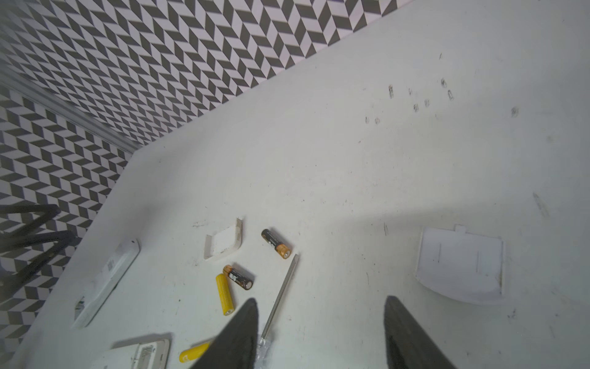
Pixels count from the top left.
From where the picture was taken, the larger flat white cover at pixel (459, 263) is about 13.7 cm away.
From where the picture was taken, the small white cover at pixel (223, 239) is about 27.2 cm away.
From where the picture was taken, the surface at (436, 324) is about 13.1 cm away.
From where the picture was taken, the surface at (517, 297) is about 11.8 cm away.
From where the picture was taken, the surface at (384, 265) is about 16.1 cm away.
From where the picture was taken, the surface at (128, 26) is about 40.2 cm away.
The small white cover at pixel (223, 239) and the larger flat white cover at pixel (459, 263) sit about 25.6 cm from each other.
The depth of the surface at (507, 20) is 21.0 cm.
